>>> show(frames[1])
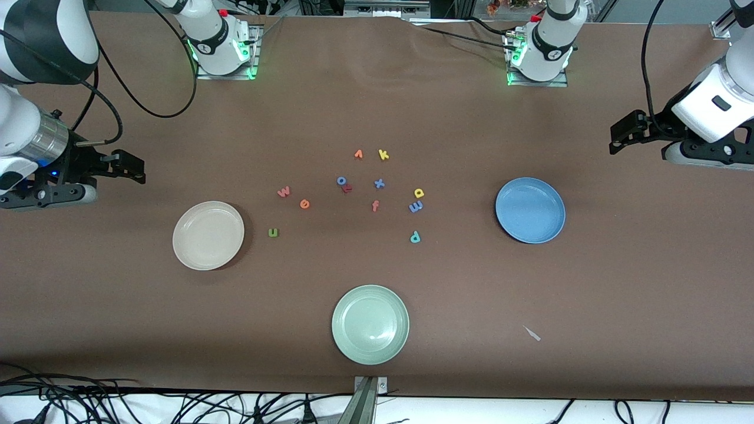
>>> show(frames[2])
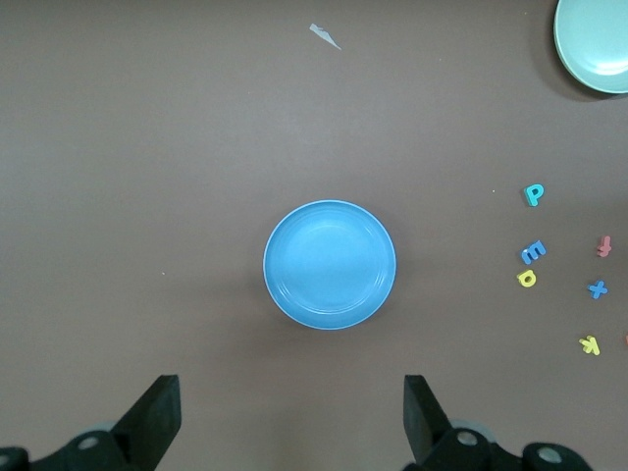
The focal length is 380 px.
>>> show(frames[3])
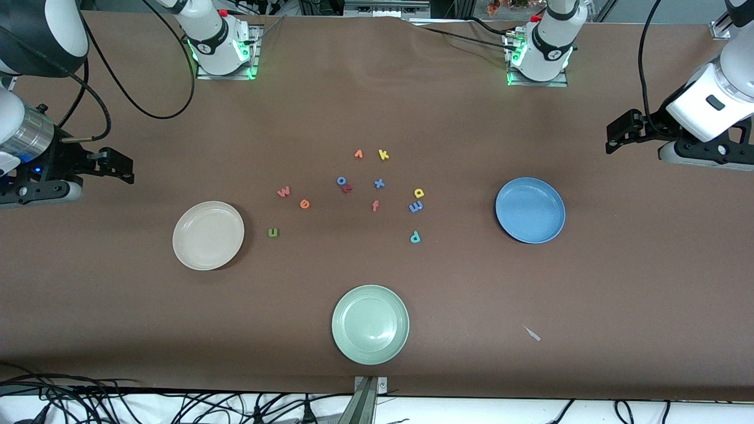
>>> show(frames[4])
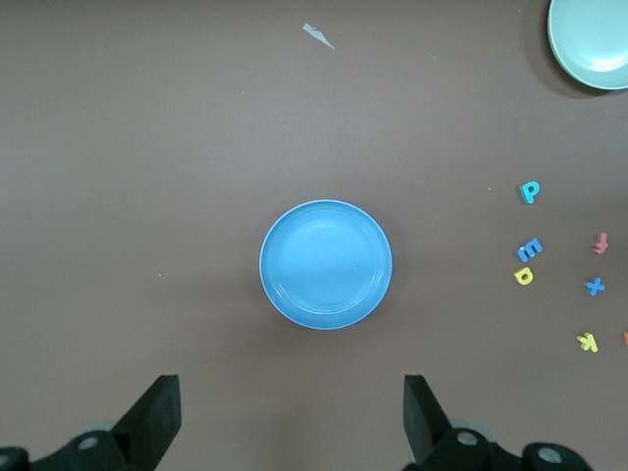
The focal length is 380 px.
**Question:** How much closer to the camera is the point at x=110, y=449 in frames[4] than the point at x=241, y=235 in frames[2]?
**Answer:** 48.0 cm.

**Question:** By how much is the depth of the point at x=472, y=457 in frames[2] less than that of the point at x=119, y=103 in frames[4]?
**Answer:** 45.4 cm.

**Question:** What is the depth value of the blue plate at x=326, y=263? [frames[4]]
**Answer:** 58.2 cm.

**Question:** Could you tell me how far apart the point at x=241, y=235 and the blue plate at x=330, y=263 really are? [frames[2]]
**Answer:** 14.1 cm.

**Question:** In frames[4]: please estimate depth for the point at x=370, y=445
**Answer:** 63.1 cm.

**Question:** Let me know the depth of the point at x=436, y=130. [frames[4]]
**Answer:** 56.6 cm.

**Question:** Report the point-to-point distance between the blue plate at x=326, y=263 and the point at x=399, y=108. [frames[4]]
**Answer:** 25.6 cm.

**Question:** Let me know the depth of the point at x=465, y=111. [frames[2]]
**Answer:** 56.4 cm.

